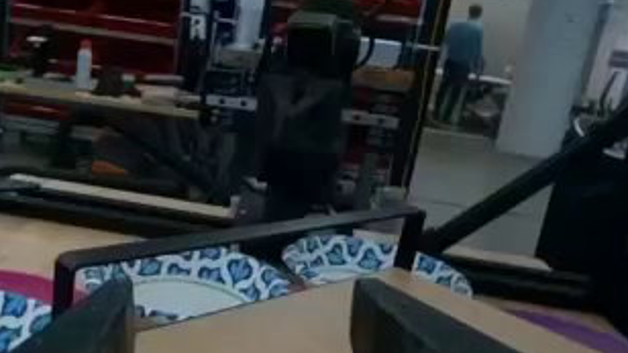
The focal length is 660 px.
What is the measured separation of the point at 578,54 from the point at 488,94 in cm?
68.0

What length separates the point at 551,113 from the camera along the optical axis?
5.33m

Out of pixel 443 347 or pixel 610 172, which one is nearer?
pixel 443 347

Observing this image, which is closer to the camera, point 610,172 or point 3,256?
point 3,256

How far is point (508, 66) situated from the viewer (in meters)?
5.31

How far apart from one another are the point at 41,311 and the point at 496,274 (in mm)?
590

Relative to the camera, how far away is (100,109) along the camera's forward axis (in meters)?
2.83

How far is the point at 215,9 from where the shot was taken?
2.58 metres

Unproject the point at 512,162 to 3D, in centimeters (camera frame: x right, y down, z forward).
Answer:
(143.9, -9.9, 525.6)

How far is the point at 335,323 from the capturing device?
0.24 metres

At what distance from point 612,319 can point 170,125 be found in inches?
96.91

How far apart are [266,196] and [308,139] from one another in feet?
0.57

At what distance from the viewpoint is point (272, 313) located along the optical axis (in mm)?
240

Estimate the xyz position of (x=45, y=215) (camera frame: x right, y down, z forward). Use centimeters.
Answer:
(-32.3, 4.6, 75.4)

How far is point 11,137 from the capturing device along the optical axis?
3854 millimetres

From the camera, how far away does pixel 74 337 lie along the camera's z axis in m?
0.08

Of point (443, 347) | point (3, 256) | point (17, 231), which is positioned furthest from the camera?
point (17, 231)

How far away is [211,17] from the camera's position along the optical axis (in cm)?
259.9

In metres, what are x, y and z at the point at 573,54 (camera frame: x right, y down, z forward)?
(1.865, -0.892, 5.290)

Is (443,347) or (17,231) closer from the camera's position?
(443,347)

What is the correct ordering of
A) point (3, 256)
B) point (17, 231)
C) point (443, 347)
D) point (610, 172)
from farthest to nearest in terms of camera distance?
point (610, 172) → point (17, 231) → point (3, 256) → point (443, 347)

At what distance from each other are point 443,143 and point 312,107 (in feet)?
16.01

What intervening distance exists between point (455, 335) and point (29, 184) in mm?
834
